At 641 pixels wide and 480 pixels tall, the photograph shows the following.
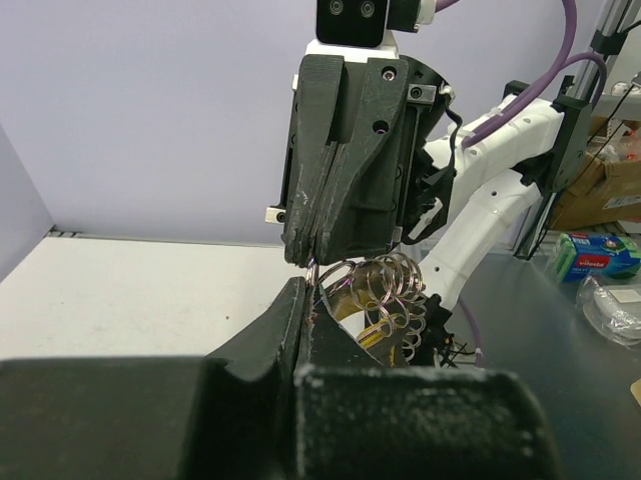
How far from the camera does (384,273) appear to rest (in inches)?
7.26

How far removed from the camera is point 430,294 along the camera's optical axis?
1.679ft

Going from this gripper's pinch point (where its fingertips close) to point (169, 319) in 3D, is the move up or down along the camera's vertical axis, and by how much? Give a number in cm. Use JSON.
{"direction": "down", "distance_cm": 11.4}

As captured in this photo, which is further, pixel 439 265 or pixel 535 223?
pixel 535 223

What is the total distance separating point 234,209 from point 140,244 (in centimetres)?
21.6

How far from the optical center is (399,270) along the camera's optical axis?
185mm

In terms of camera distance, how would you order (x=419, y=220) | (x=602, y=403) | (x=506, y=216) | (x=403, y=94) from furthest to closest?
(x=602, y=403) > (x=506, y=216) > (x=419, y=220) > (x=403, y=94)

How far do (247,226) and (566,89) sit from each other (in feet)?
2.09

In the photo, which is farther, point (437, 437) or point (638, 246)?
point (638, 246)

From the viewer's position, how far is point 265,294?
28.70 inches

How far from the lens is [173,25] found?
62.8 cm

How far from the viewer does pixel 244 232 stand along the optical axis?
34.62 inches

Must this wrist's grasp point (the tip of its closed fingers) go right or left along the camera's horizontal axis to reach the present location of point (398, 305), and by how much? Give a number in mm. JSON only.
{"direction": "right", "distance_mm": 42}

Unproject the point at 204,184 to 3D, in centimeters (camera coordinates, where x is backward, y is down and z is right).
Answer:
(-81.1, -12.4, -23.4)

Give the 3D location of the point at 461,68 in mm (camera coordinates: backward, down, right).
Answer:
(-638, -288, 233)

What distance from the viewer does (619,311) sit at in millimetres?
614

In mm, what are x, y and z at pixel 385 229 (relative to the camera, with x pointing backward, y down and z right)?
(-203, -8, 34)

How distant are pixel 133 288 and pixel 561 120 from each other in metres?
0.72

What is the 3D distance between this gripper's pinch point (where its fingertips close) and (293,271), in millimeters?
627

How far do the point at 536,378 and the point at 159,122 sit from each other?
30.55 inches

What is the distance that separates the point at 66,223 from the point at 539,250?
105.3 centimetres

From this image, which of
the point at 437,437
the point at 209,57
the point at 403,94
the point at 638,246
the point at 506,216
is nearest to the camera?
the point at 437,437

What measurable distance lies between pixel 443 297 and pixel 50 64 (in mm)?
761

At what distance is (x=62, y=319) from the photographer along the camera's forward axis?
68.5cm

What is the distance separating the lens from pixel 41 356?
0.63 metres

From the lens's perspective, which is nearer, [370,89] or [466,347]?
[370,89]

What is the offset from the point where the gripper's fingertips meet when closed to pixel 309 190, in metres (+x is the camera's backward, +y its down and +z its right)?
(-0.023, -0.041, 0.001)
